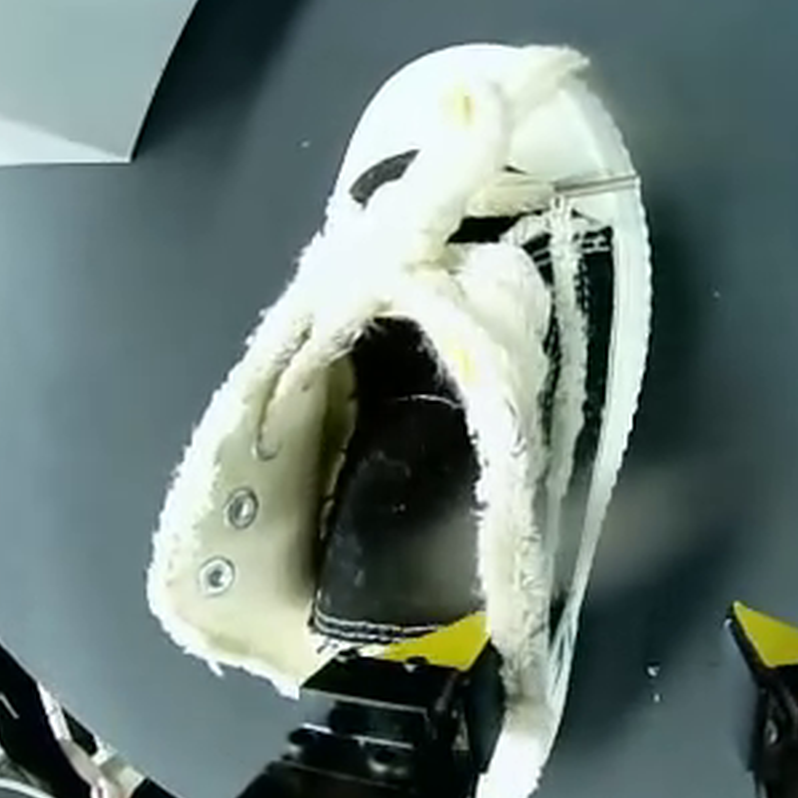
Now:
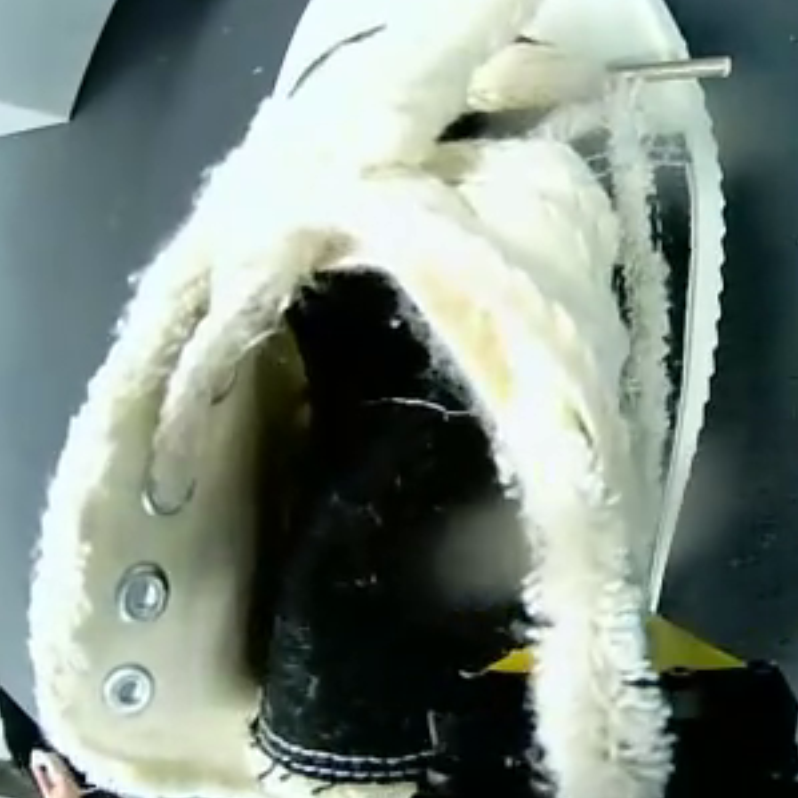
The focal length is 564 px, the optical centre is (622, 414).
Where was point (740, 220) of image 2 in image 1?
[667, 278]
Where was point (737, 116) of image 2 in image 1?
[674, 194]
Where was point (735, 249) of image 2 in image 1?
[661, 301]
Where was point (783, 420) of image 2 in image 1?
[704, 427]
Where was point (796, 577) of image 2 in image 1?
[718, 553]
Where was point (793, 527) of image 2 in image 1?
[714, 511]
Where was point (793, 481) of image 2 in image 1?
[713, 475]
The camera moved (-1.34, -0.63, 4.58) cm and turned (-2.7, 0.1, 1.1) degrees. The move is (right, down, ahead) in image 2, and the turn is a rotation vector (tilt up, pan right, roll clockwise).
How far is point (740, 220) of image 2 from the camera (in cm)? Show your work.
In image 1: (667, 278)
Lens distortion: too large to triangulate
Depth by eye ≈ 12.7 cm
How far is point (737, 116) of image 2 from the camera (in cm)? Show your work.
In image 1: (674, 194)
Lens distortion: too large to triangulate
Depth by eye ≈ 12.3 cm
